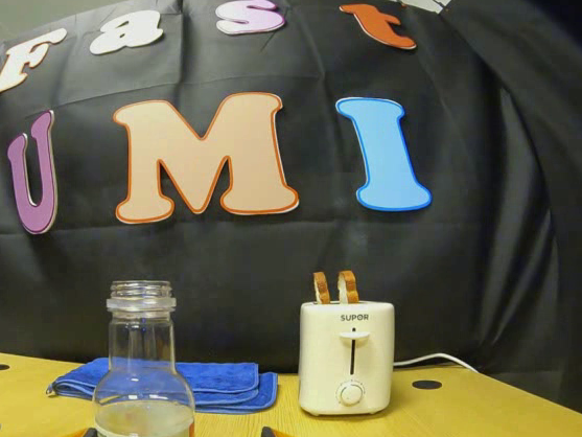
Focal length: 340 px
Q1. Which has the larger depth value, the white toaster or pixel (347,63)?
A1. Pixel (347,63)

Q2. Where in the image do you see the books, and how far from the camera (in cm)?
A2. Not in the image

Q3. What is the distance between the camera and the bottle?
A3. 12.0 cm

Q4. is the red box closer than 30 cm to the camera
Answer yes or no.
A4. Not in this picture

